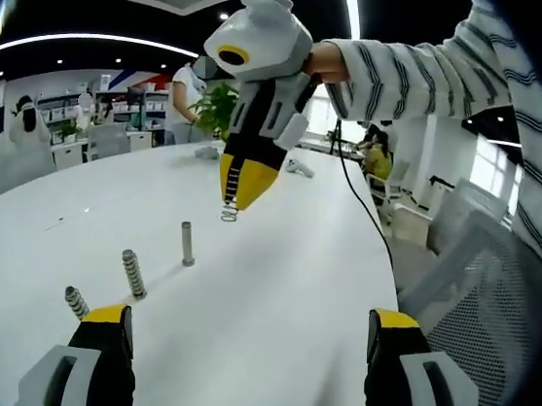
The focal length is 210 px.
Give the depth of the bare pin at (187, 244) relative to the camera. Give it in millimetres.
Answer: Roughly 227 millimetres from the viewpoint.
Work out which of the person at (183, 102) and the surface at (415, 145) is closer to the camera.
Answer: The nearer one is the person at (183, 102).
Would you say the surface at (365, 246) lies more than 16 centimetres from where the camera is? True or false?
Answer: true
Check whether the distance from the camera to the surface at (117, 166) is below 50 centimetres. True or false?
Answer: false
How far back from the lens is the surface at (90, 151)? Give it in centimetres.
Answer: About 183.9 centimetres from the camera.
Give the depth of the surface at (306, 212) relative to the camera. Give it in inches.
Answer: Looks like 18.0 inches.
